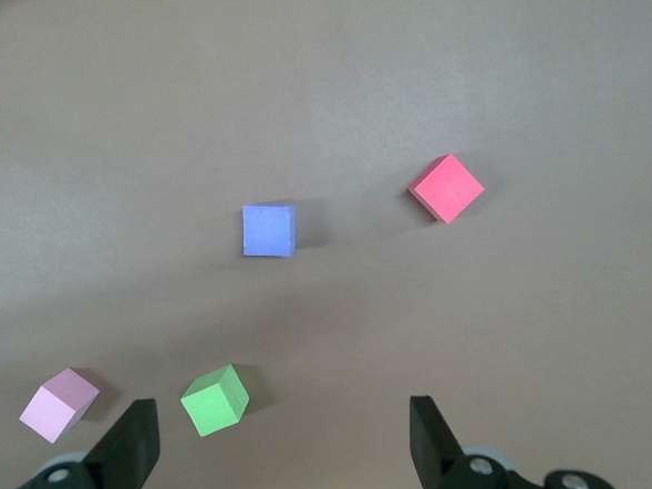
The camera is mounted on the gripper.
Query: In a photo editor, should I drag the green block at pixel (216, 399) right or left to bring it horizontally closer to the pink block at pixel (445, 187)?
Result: right
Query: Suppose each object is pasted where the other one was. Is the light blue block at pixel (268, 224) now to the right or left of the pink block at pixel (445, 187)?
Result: right
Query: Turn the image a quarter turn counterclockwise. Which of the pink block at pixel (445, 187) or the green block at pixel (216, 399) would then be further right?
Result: the green block
